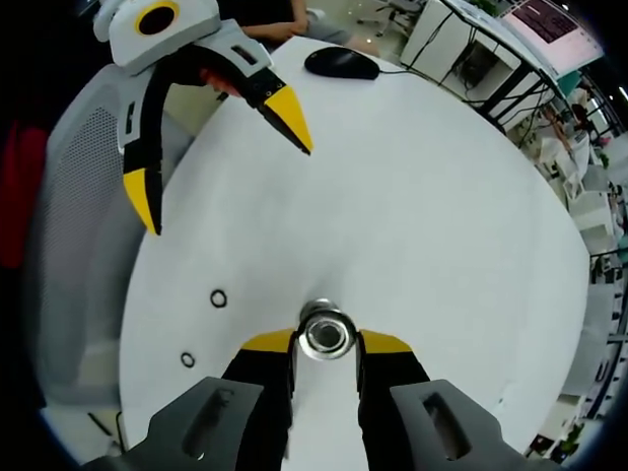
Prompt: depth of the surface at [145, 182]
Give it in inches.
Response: Roughly 4 in from the viewpoint.

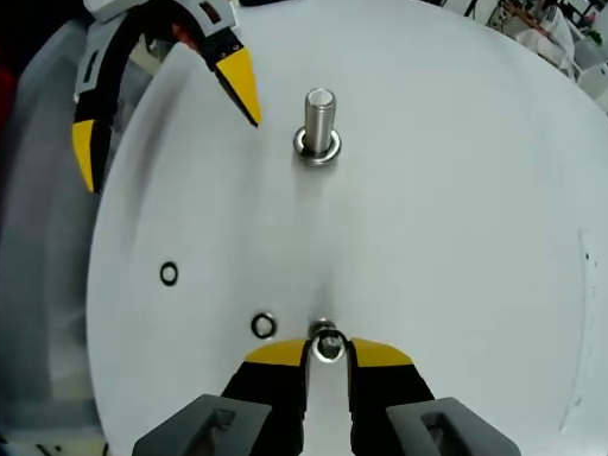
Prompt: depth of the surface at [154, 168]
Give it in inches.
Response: Roughly 8 in from the viewpoint.

